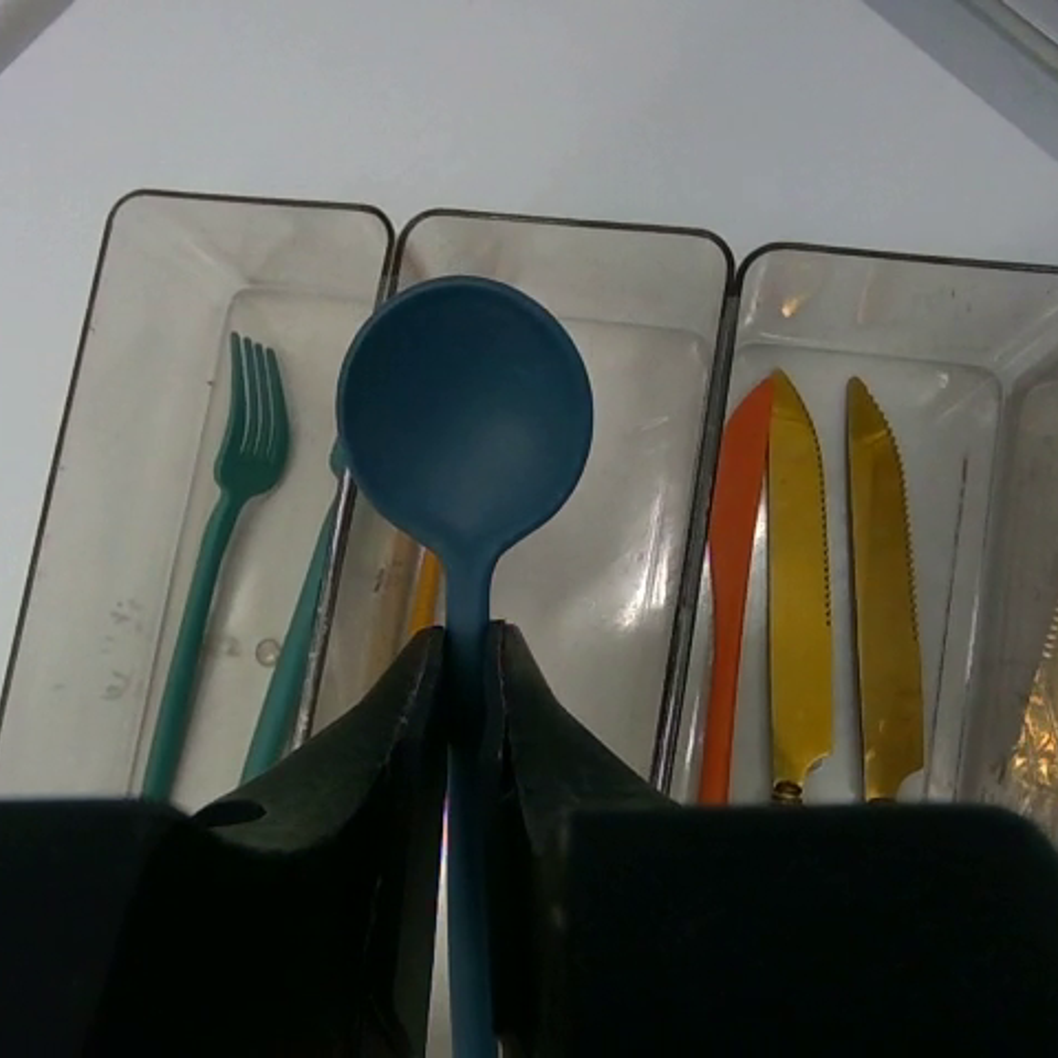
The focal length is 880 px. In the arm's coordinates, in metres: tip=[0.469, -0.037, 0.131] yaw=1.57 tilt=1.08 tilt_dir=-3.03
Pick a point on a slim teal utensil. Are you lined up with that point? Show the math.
Slim teal utensil: pixel (254, 452)
Going straight down, the gripper lands at: (469, 647)
Gap right in the image ≈ -0.086 m
Gap up in the image ≈ 0.065 m
Image right, in the arm's axes = (cos(yaw), sin(yaw)) = (cos(1.57), sin(1.57)) = (0.001, 1.000)
Image up, in the arm's axes = (-sin(yaw), cos(yaw)) = (-1.000, 0.001)
Move = gap right × image right + gap up × image up = -0.086 × (0.001, 1.000) + 0.065 × (-1.000, 0.001) = (-0.065, -0.086) m
Target = tip + move = (0.469, -0.037) + (-0.065, -0.086) = (0.404, -0.123) m
Distance to move = √((-0.065)² + (-0.086)²) = 0.108 m
Lined up (within 0.02 m)? 0.108 ≥ 0.02, so no
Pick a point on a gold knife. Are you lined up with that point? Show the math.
Gold knife: pixel (884, 596)
Going straight down, the gripper lands at: (469, 647)
Gap right in the image ≈ 0.087 m
Gap up in the image ≈ 0.018 m
Image right, in the arm's axes = (cos(yaw), sin(yaw)) = (cos(1.57), sin(1.57)) = (0.001, 1.000)
Image up, in the arm's axes = (-sin(yaw), cos(yaw)) = (-1.000, 0.001)
Move = gap right × image right + gap up × image up = 0.087 × (0.001, 1.000) + 0.018 × (-1.000, 0.001) = (-0.018, 0.087) m
Target = tip + move = (0.469, -0.037) + (-0.018, 0.087) = (0.451, 0.050) m
Distance to move = √((-0.018)² + 0.087²) = 0.089 m
Lined up (within 0.02 m)? 0.089 ≥ 0.02, so no
